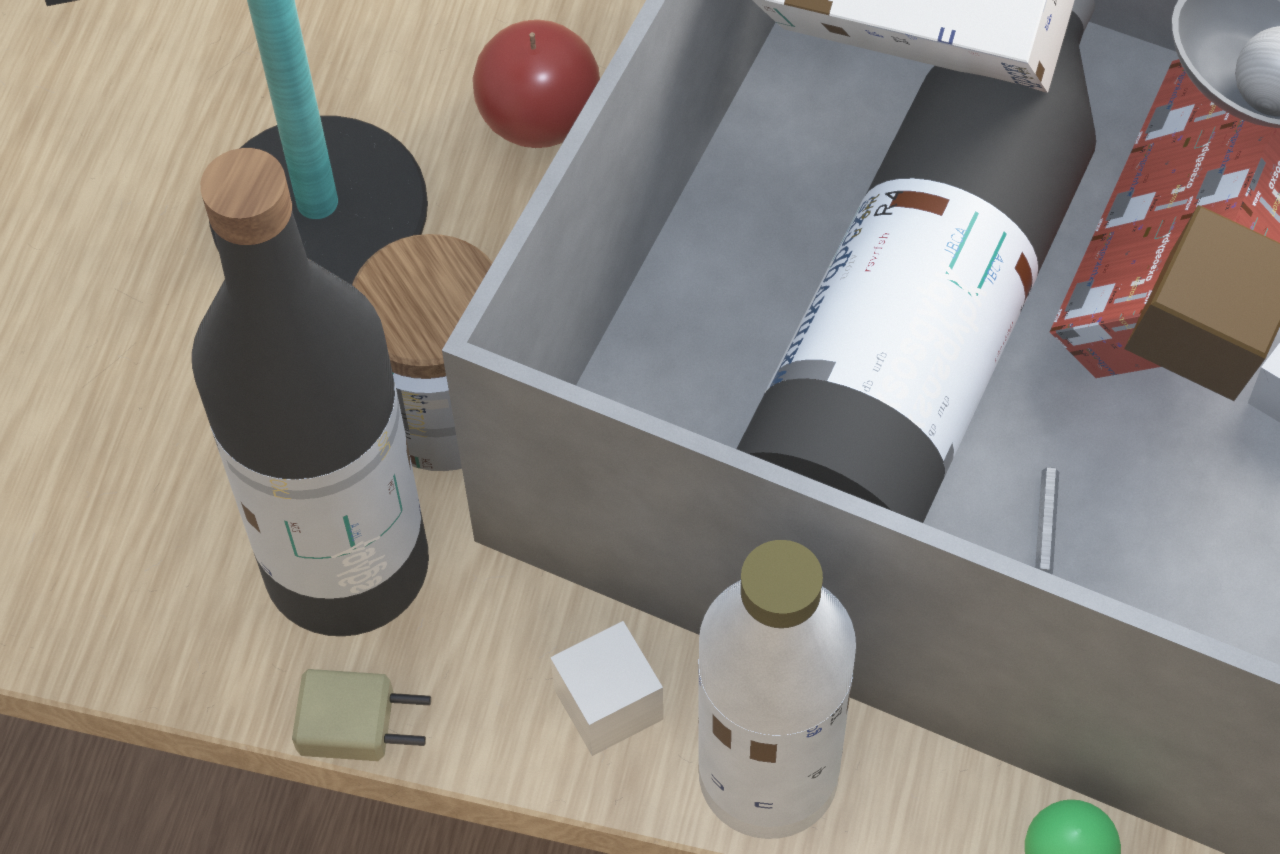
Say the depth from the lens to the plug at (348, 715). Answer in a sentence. It's roughly 1100 mm from the lens.
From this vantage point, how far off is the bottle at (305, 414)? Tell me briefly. Roughly 972 mm from the viewpoint.
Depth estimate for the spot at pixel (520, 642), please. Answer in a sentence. That's 1136 mm.
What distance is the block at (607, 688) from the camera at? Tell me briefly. About 1086 mm from the camera.
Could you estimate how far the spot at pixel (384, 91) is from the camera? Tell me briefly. About 1286 mm from the camera.
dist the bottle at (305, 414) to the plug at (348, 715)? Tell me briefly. Looks like 182 mm.
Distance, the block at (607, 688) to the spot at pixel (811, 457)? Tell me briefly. Estimated: 132 mm.
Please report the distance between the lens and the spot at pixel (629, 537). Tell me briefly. 1082 mm or so.
